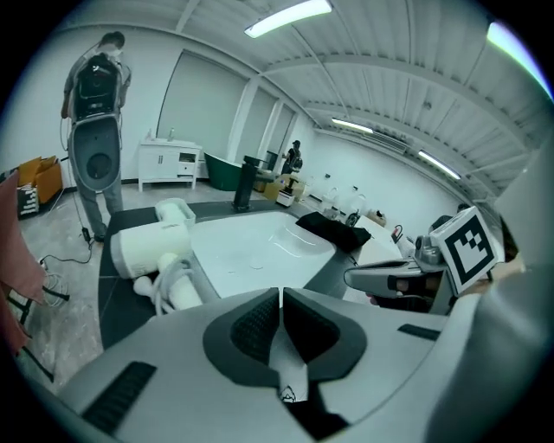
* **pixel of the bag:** column 330, row 229
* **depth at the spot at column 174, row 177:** 1.8 m
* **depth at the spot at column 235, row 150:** 2.9 m
